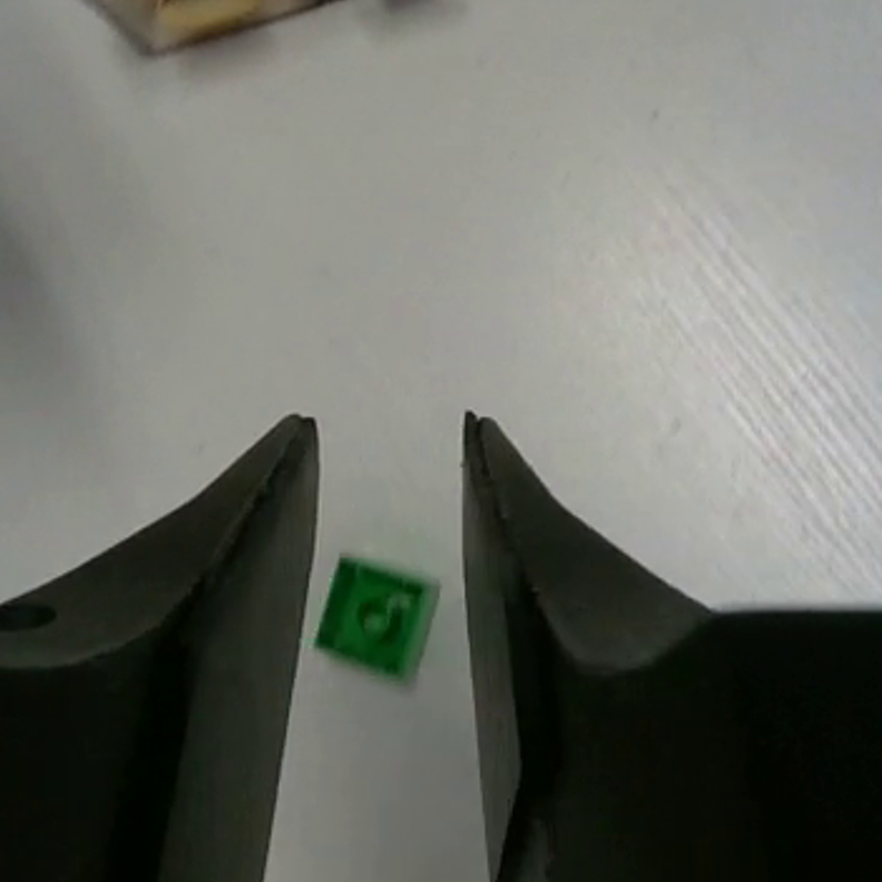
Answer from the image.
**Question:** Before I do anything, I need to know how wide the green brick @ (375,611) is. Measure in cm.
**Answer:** 3.5 centimetres

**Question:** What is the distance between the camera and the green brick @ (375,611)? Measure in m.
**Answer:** 0.322 metres

